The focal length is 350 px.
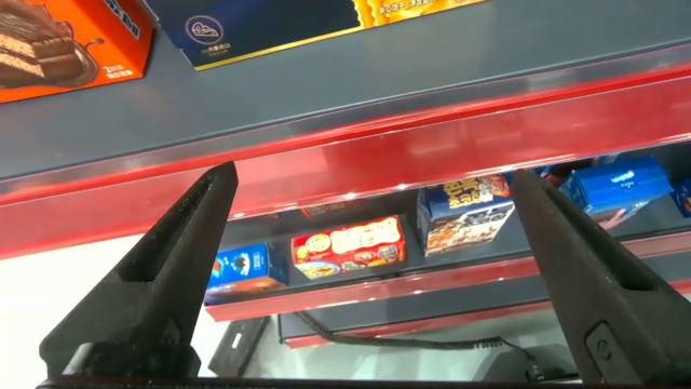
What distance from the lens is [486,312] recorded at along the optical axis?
812 mm

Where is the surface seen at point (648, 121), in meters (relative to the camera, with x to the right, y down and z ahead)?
(0.139, -0.036, 0.159)

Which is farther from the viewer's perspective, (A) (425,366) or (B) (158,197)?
(A) (425,366)

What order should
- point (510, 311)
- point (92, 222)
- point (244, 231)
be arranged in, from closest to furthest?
point (92, 222), point (244, 231), point (510, 311)

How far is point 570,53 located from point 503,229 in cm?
39.6

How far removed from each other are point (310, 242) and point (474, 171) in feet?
1.027

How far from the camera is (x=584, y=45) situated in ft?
0.493

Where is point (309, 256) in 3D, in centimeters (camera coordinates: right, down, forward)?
(-4.5, 7.4, 45.4)

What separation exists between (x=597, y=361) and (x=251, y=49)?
0.179m

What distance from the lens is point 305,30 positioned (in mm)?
168

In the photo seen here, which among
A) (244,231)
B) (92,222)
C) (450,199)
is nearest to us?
(92,222)

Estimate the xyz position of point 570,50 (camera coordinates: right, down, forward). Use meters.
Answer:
(0.098, -0.064, 0.151)

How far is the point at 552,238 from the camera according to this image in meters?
0.099

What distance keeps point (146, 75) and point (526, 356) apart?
0.961 m

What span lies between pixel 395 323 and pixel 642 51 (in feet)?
2.484

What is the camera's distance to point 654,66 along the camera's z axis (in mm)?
147

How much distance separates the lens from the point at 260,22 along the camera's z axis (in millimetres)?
161

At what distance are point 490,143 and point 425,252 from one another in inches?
13.49

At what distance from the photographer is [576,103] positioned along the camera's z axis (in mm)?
154

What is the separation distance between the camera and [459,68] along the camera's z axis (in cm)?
15.6

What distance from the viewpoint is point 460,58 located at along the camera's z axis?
0.158 m

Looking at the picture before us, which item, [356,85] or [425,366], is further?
[425,366]

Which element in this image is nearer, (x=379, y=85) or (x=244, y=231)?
(x=379, y=85)
